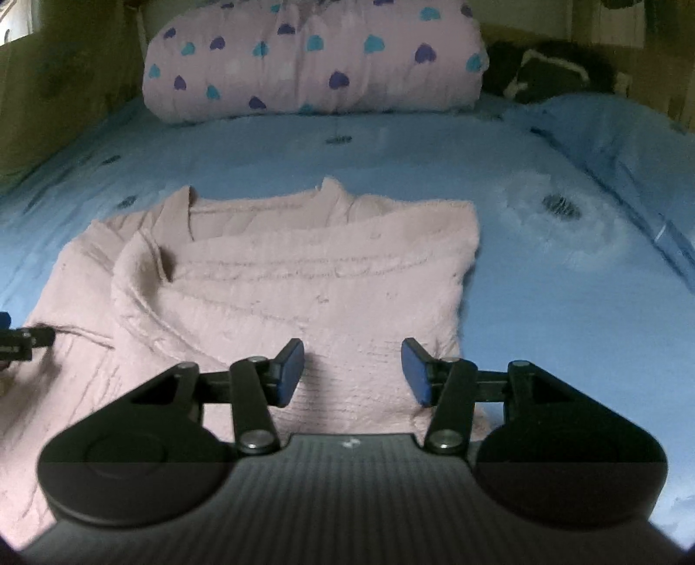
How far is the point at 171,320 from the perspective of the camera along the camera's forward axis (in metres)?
0.20

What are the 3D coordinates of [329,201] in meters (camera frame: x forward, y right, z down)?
(0.307, -0.022, -0.064)

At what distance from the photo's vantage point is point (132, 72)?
1.02 meters

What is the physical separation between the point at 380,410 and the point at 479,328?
0.09 metres

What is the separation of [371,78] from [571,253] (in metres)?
0.51

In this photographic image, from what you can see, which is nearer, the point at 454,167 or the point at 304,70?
the point at 454,167

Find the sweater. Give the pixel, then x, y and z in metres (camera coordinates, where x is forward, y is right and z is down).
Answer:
(304, 278), at (0.236, -0.035, 0.009)

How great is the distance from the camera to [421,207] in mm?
262

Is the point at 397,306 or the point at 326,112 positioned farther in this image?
the point at 326,112

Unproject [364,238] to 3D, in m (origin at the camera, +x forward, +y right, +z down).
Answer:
(0.256, 0.009, -0.023)

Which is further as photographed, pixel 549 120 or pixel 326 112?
pixel 326 112

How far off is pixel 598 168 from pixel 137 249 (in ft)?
1.94

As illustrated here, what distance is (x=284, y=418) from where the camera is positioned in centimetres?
15.6

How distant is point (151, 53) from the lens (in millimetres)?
588

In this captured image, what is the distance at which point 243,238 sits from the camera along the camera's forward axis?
27.5 centimetres

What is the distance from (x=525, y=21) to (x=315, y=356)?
4.498 ft

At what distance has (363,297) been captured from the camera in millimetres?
216

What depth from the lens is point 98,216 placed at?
376 millimetres

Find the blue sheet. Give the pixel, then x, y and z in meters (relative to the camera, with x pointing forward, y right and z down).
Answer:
(565, 304), at (0.207, 0.163, 0.029)
